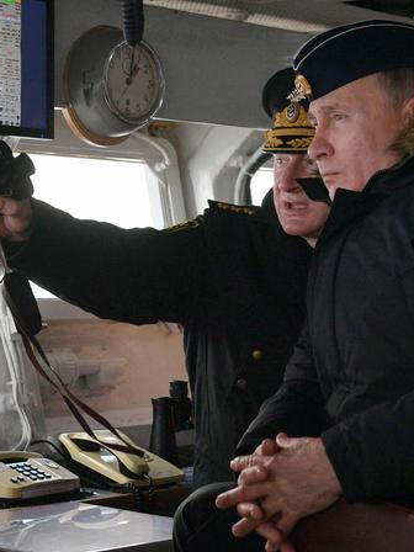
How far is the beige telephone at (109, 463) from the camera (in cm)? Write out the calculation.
Edges: (59, 434), (177, 483)
Physical size across the line of sight ~ 32.6 cm
Size in the image = sqrt((177 - 59)**2 + (483 - 434)**2) = 128 px
Focal length ~ 1080 px
Depth = focal length * physical size / size in the image = 1080 * 32.6 / 128 = 275.1 cm
